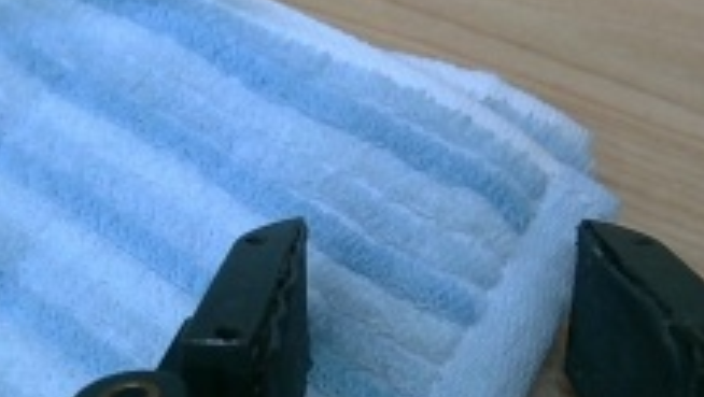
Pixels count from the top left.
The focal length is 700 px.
Point (398, 17) or point (30, 234), farther from camera?
Answer:
Point (398, 17)
How far away from the viewer does point (476, 85) sit?
Answer:
0.121m
Tell me how far it is between point (30, 234) and point (424, 256).
Answer:
0.065m
Distance between point (411, 179) and point (398, 17) please
Answer:
0.060m
